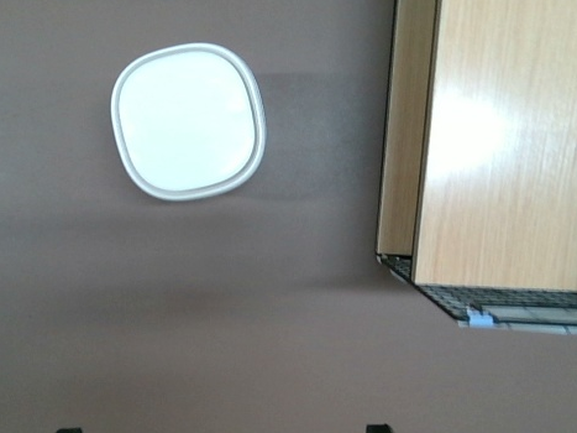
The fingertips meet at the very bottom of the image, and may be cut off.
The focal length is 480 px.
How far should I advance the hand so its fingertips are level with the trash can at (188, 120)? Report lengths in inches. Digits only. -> 10.8
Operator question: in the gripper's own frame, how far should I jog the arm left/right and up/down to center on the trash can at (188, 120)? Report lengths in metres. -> left: 0.053, then up: 0.137
